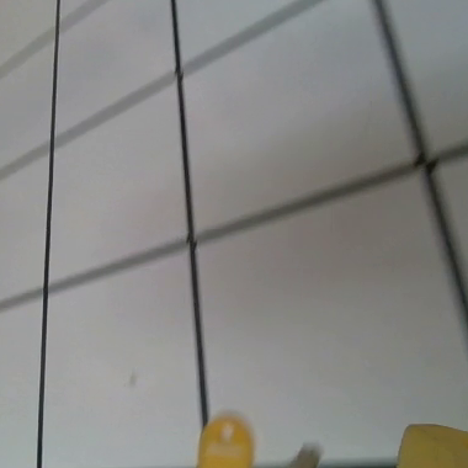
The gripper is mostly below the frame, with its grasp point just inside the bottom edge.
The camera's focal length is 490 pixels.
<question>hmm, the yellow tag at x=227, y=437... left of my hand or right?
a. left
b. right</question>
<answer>b. right</answer>
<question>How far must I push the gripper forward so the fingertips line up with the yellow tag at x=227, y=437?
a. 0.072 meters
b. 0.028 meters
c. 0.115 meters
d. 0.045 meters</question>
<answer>a. 0.072 meters</answer>
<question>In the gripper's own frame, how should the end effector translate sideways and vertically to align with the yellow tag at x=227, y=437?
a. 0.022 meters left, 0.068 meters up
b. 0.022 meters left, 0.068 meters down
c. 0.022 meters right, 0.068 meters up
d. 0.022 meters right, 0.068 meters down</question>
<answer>d. 0.022 meters right, 0.068 meters down</answer>
